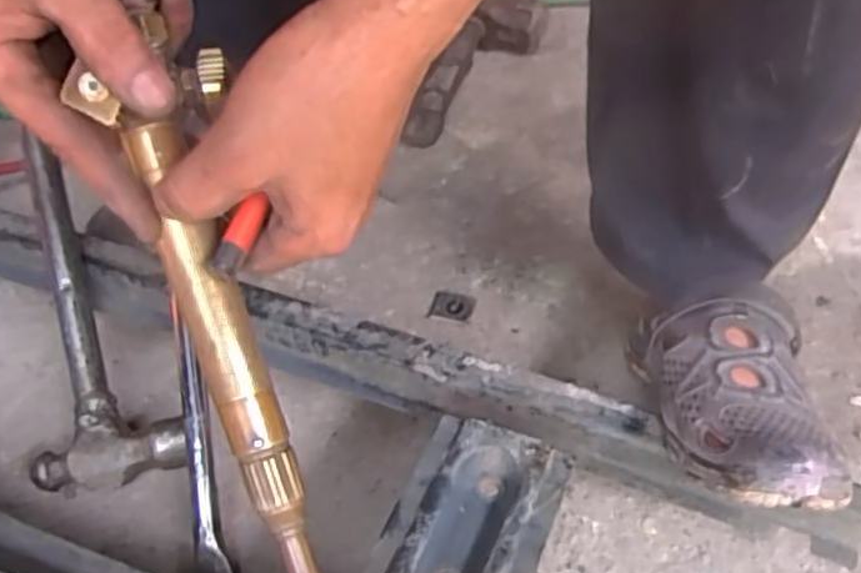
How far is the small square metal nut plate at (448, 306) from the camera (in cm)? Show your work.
Edges: (430, 303), (474, 311)
Real size ≈ 4.0 cm
Size in pixels = √((474 − 430)² + (311 − 303)²) = 45 px
Focal length ≈ 780 px
Distance from the camera = focal length × real size / size in pixels = 780 × 4.0 / 45 = 69.3 cm
